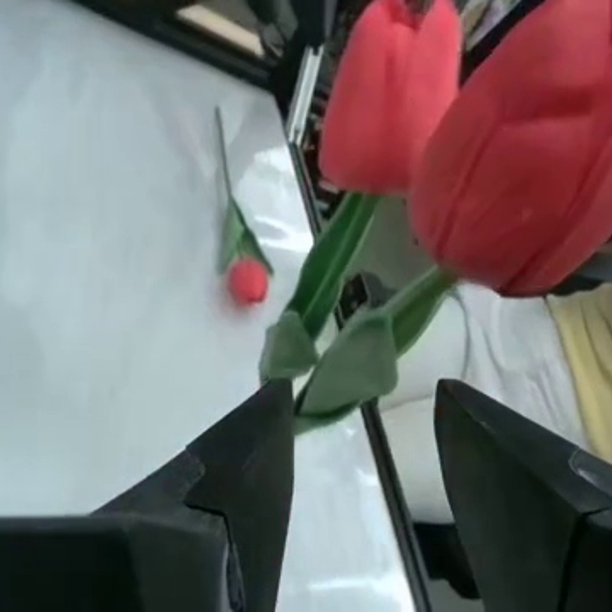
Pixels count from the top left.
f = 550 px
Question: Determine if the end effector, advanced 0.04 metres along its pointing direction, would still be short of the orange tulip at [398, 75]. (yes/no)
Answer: no

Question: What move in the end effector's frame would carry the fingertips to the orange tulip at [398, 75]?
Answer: 0.006 metres to the right; 0.062 metres up; 0.016 metres forward

